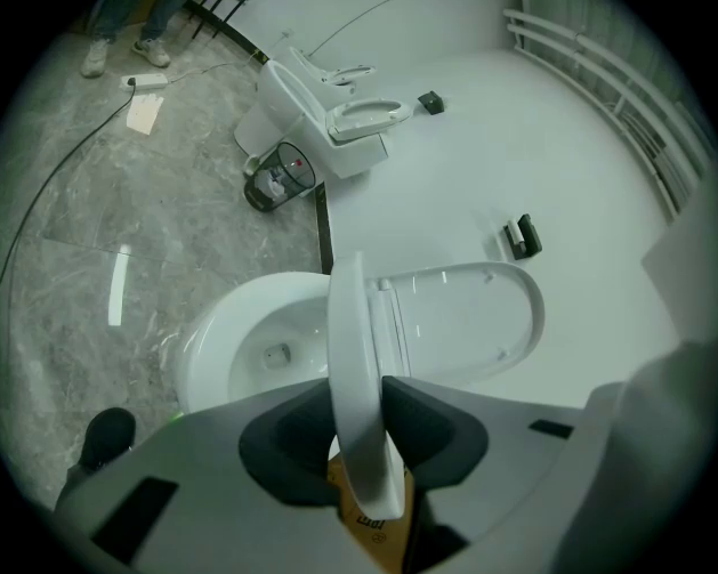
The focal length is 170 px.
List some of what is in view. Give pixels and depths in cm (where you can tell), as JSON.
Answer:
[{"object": "upright lid", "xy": [474, 321], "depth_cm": 50.3}, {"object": "toilet seat", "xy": [353, 340]}, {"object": "bowl", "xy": [240, 340], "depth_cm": 17.8}]

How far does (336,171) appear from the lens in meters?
0.878

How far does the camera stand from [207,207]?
0.504m

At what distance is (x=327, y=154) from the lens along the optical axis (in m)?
0.763

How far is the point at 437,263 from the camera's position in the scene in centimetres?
79.4

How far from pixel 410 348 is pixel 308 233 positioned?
0.910m

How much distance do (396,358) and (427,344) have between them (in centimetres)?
11.5

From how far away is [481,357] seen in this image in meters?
0.480

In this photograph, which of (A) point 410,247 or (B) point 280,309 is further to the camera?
(A) point 410,247

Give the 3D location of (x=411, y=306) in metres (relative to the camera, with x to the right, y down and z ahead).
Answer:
(0.176, 0.065, 0.564)

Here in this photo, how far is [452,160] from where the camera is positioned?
0.812 m

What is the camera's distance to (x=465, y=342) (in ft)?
1.650

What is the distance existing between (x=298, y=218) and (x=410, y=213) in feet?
2.187

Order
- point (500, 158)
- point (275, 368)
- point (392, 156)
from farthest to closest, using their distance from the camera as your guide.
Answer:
point (392, 156) → point (500, 158) → point (275, 368)

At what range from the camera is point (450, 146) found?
2.705ft

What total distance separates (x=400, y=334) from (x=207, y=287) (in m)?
0.666

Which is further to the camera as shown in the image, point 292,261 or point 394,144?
point 394,144

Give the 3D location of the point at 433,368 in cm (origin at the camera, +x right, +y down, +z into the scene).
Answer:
(24.8, 27.1, 51.9)
